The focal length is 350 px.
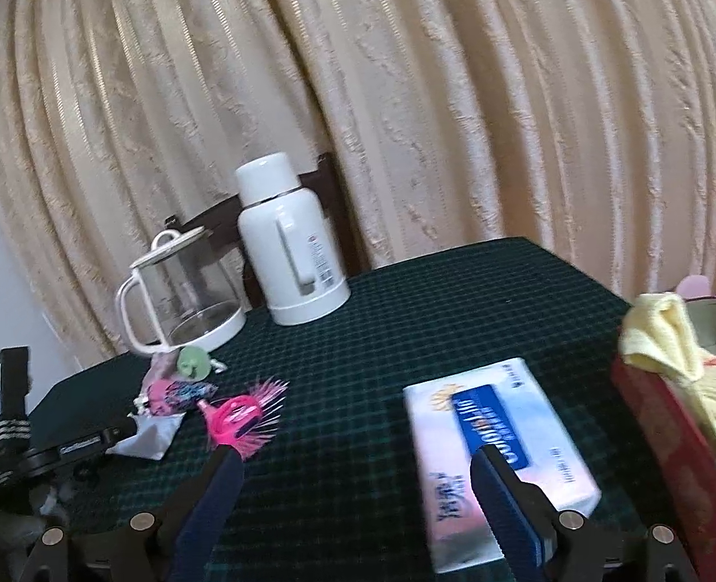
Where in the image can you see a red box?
(682, 436)

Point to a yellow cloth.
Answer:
(682, 356)

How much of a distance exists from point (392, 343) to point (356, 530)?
0.23 metres

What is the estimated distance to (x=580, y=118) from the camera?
1.944ft

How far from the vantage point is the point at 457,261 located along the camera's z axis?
0.56 meters

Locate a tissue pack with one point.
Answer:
(499,442)

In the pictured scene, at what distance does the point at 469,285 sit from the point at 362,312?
15.2 cm

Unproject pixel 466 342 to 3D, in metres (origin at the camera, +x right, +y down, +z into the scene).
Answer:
(0.114, 0.051, 0.353)

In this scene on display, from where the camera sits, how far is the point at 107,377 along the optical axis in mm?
566

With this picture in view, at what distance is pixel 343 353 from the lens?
400 millimetres

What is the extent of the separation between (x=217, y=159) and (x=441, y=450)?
0.73m

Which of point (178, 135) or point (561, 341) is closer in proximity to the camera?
point (561, 341)

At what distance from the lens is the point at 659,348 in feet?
0.49

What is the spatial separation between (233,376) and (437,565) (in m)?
0.35

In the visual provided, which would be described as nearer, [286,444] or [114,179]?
[286,444]

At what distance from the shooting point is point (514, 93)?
1.884 feet

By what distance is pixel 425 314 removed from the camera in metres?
0.43

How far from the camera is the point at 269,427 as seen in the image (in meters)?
0.31

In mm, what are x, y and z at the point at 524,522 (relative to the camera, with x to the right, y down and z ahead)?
(40, 53, 63)
